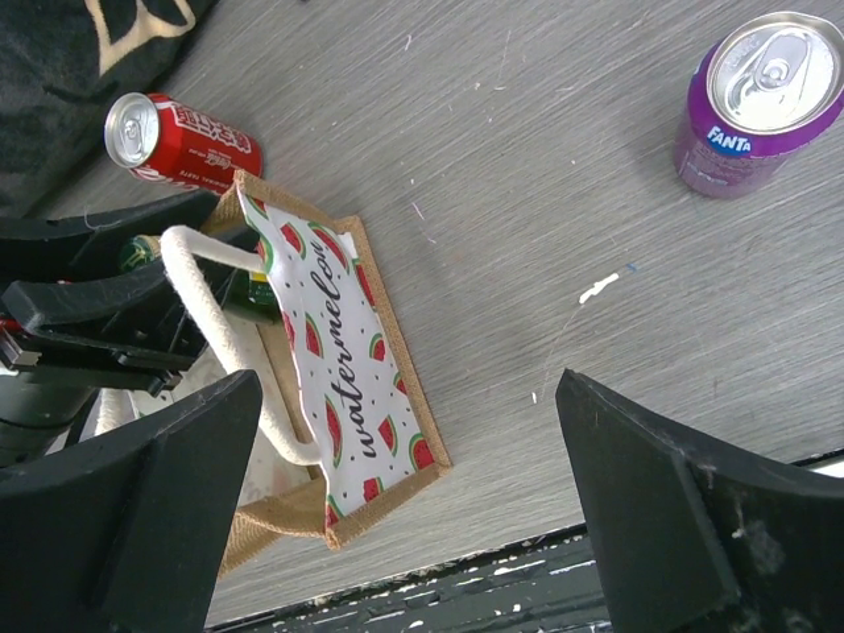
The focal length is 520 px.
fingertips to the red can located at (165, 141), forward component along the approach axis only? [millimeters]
About 255 mm, forward only.
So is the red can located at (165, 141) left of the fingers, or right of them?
That's left.
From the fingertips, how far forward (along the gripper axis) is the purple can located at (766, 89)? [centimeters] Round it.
That'd be 14 cm.
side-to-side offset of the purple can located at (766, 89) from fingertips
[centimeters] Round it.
About 16 cm to the right.
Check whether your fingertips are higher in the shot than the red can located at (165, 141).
No.
